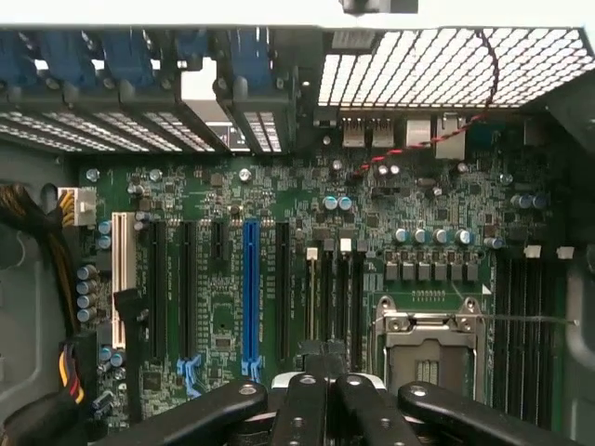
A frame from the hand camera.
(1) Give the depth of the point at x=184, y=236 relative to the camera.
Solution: 23.2 cm
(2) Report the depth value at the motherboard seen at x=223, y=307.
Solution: 24.3 cm
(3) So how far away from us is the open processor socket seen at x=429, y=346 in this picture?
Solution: 23.9 cm
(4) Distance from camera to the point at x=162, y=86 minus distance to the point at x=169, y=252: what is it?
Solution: -11.2 cm
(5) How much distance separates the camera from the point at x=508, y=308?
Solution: 23.9 cm
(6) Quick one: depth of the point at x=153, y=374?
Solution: 24.4 cm
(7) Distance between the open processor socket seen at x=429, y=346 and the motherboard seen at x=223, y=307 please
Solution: 13.8 cm
